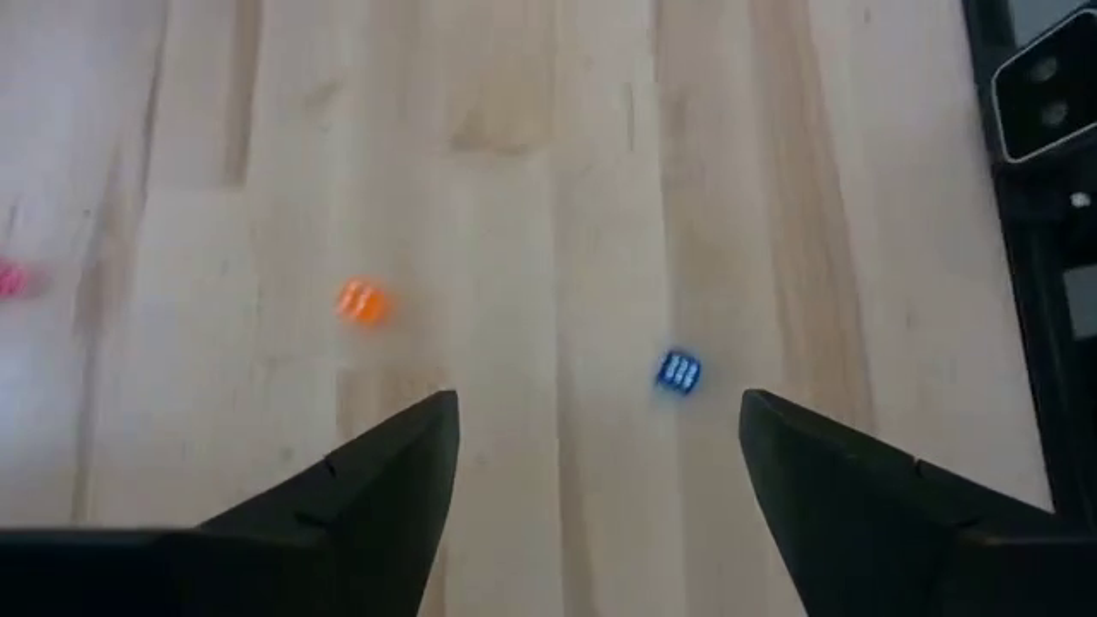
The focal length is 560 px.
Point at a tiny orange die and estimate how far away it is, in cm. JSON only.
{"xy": [362, 304], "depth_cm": 22.5}
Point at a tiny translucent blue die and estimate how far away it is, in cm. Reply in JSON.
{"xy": [681, 372], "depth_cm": 21.8}
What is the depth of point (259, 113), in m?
0.244
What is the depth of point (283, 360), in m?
0.224
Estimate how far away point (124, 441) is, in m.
0.218
